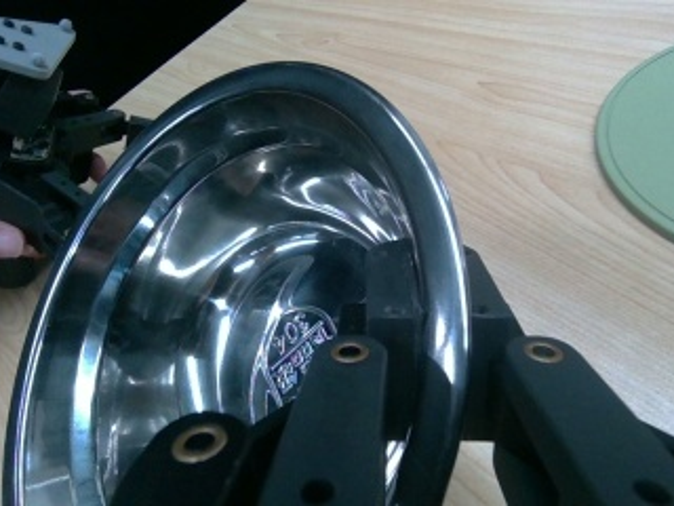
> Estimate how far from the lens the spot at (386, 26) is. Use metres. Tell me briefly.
The camera is separated from the spot at (386, 26) by 0.364 metres.
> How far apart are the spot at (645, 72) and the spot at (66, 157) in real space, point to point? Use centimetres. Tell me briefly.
The distance separating the spot at (645, 72) and the spot at (66, 157) is roughly 33.4 centimetres.
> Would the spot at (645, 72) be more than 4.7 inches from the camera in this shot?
Yes.
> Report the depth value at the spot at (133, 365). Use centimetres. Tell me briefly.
The spot at (133, 365) appears at a camera distance of 17.9 centimetres.
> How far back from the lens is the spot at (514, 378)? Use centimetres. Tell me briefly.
Along the camera's viewing axis, the spot at (514, 378) is 6.6 centimetres out.
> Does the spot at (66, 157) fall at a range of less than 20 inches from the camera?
Yes.
